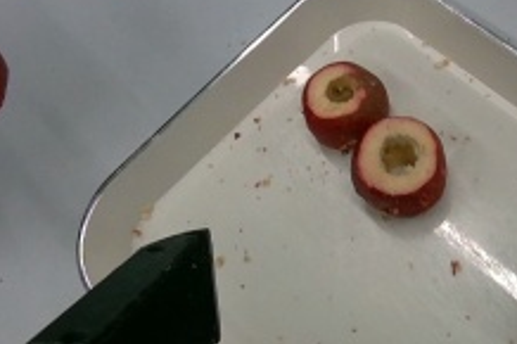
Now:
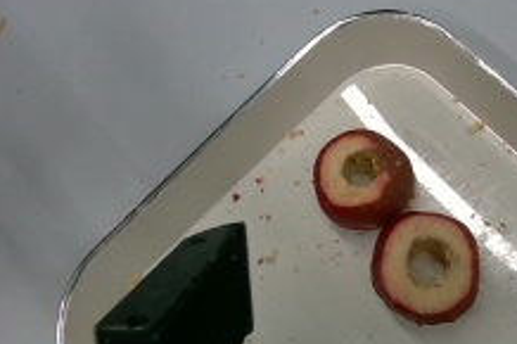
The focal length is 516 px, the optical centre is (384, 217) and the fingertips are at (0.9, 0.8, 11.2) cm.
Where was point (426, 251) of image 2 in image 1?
[399, 158]
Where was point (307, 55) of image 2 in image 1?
[296, 11]
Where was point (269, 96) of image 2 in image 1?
[264, 45]
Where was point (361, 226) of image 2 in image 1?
[343, 142]
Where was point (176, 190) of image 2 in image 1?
[186, 125]
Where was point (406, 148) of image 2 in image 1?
[381, 79]
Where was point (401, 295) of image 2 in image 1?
[375, 181]
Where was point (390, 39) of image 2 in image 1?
out of view
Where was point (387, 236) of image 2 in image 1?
[363, 136]
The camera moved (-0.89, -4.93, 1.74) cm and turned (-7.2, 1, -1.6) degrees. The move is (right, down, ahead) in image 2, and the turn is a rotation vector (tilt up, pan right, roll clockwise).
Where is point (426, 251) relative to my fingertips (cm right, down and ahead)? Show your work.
Same point in image 1: (399, 158)
Lens distortion: small
With the camera's turn undone = (399, 158) rotated by (7.2, -1, 1.6) degrees = (393, 91)
Parallax in y = 91 − 251 = -160 px
Pixels from centre = 91 − 217 = -126 px
Depth = (focal length × move down − pixels from centre × move ahead) / parallax = (516 × (-4.93) − (-126) × 1.74) / (-160) = (-2543.88 − (-219.24)) / (-160) = -2324.64 / (-160) = 14.5 cm
Right of the camera = (x − centre x) × depth / focal length = (426 − 384) × 14.5 / 516 = 1.2 cm
Down from the camera = (y − centre y) × depth / focal length = (251 − 217) × 14.5 / 516 = 1.0 cm
Offset = (right, down, depth) − fingertips = (1.2, 1.0, 14.5) − (0.9, 0.8, 11.2) = (0.3, 0.2, 3.3) cm
Would closing now pinch that exact spot? no
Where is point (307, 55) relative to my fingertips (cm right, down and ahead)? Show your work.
Same point in image 1: (296, 11)
Lens distortion: small
With the camera's turn undone = (296, 11) rotated by (7.2, -1, 1.6) degrees = (288, -72)
Parallax in y = -72 − 55 = -127 px
Pixels from centre = -72 − 217 = -289 px
Depth = (focal length × move down − pixels from centre × move ahead) / parallax = (516 × (-4.93) − (-289) × 1.74) / (-127) = (-2543.88 − (-502.86)) / (-127) = -2041.02 / (-127) = 16.1 cm
Right of the camera = (x − centre x) × depth / focal length = (307 − 384) × 16.1 / 516 = -2.4 cm
Down from the camera = (y − centre y) × depth / focal length = (55 − 217) × 16.1 / 516 = -5.1 cm
Offset = (right, down, depth) − fingertips = (-2.4, -5.1, 16.1) − (0.9, 0.8, 11.2) = (-3.3, -5.9, 4.9) cm
Would closing now pinch that exact spot? no
